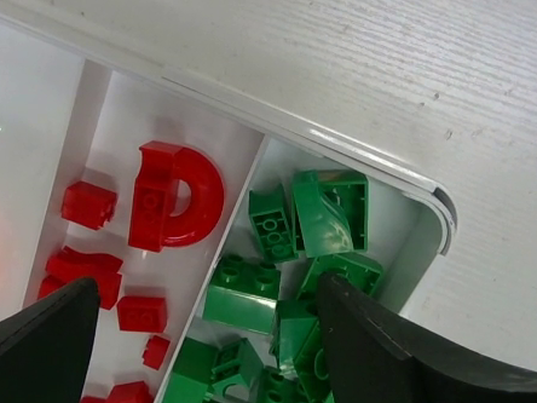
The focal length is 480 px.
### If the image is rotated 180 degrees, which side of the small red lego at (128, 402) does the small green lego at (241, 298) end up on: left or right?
Left.

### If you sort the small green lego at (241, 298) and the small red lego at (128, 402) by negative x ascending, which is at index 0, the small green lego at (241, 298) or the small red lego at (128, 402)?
The small green lego.

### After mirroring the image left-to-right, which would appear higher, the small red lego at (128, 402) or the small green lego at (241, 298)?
The small green lego.

